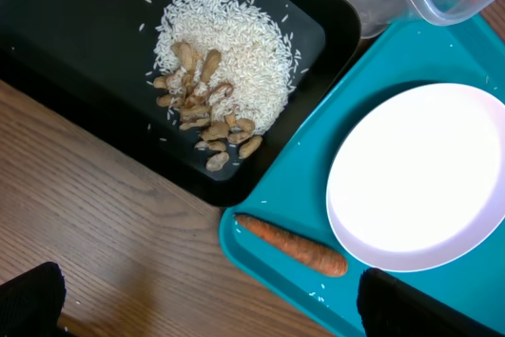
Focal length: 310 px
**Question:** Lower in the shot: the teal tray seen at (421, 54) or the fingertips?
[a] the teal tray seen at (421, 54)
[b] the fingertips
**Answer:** b

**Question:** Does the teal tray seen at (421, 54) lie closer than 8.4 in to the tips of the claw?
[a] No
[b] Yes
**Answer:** a

